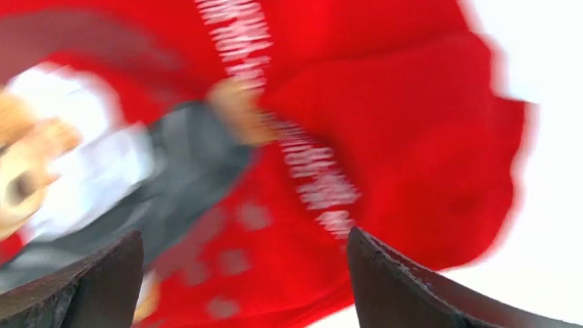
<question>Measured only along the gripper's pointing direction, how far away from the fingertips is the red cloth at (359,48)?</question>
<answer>About 0.145 meters</answer>
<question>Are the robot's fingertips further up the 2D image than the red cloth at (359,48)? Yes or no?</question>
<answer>No</answer>
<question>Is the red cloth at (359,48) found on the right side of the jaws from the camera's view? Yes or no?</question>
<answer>Yes</answer>
